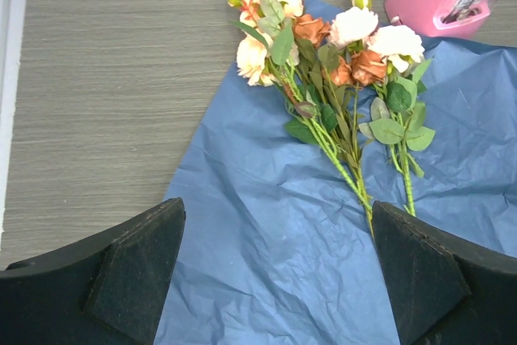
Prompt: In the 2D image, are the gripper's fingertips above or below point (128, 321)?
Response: Above.

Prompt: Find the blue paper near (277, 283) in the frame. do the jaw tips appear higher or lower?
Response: Higher.

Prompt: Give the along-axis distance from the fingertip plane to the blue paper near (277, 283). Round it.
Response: Around 2 in.

